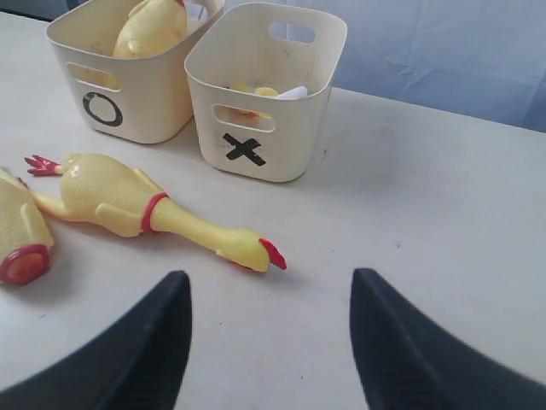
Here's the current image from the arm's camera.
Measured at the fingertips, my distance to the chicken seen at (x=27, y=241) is 39 centimeters.
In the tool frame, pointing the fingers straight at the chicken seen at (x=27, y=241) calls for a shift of 24 centimeters to the left and 13 centimeters down.
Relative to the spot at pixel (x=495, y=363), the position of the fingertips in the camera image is higher.
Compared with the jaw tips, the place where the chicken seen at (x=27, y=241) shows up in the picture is higher.
